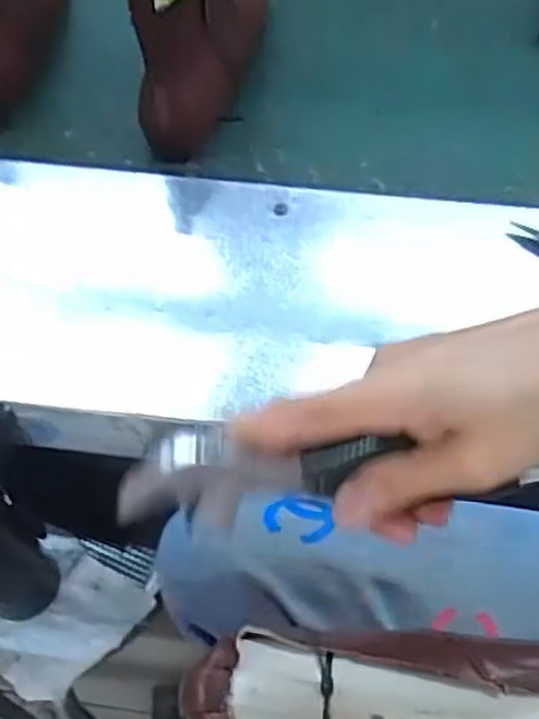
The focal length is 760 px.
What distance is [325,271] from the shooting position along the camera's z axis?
1.993ft

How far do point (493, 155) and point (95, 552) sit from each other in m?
0.529

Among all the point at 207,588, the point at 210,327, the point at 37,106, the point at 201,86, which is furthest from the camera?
the point at 37,106

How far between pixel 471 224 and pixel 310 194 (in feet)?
0.426

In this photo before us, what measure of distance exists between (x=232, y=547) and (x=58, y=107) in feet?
1.733

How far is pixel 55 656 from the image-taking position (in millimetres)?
700

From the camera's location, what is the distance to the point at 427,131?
740 mm

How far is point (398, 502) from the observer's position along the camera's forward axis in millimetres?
300

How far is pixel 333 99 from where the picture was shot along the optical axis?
0.784m

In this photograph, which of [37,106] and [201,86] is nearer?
[201,86]

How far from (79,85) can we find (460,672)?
2.249 feet

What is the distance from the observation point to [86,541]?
0.760 metres

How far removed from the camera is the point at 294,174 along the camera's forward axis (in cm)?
71.6

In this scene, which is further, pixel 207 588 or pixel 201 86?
pixel 201 86

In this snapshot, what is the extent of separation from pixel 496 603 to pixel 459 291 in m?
0.256

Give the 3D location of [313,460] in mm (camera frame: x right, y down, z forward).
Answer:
(17, 40, 290)

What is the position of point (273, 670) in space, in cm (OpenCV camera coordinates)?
(0.2, 13.2, 30.5)

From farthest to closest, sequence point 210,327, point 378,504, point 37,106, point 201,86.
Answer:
point 37,106 > point 201,86 > point 210,327 > point 378,504

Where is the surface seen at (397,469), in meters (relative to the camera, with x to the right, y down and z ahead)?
(0.050, 0.044, 0.294)

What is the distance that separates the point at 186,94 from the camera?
67.7 cm

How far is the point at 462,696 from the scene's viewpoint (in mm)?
299

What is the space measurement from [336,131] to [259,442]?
51.1 centimetres

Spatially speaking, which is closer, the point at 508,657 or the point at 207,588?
the point at 508,657
